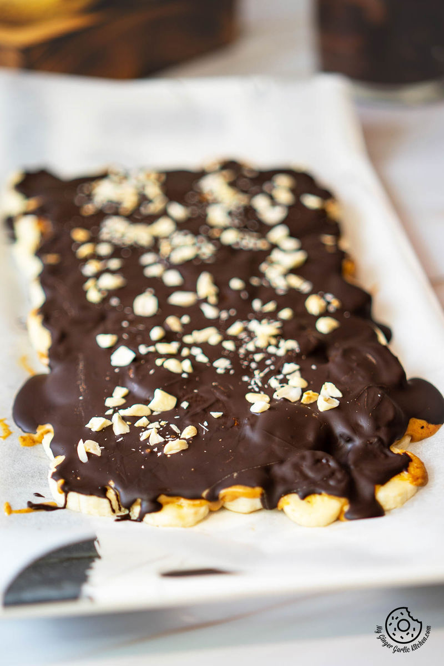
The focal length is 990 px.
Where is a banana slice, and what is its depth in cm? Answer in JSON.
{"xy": [312, 509], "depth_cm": 44.5}
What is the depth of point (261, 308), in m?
0.551
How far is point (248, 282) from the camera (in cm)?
57.2
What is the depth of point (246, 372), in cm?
50.6
